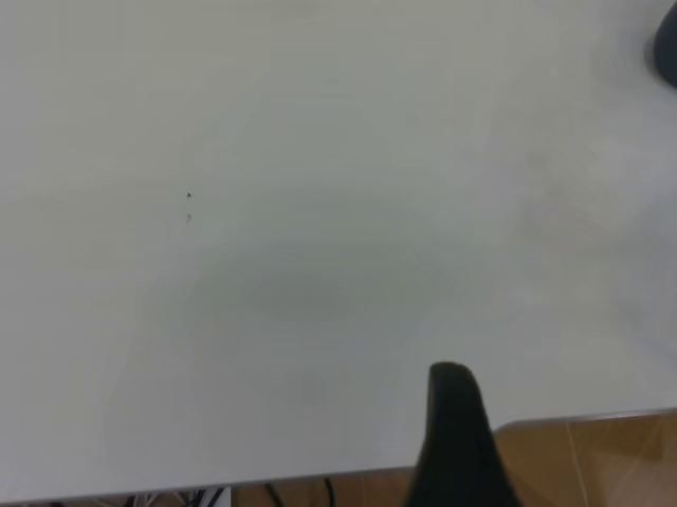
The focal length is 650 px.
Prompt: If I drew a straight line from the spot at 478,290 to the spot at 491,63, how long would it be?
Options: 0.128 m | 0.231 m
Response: 0.231 m

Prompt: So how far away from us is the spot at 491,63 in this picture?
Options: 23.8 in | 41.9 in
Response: 23.8 in

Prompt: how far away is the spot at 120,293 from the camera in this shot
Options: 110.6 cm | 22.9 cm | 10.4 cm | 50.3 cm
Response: 50.3 cm

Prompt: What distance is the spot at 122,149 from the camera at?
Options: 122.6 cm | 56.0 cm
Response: 56.0 cm

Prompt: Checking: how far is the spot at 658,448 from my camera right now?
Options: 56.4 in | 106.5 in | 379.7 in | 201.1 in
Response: 56.4 in

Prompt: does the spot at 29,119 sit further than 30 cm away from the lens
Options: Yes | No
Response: Yes

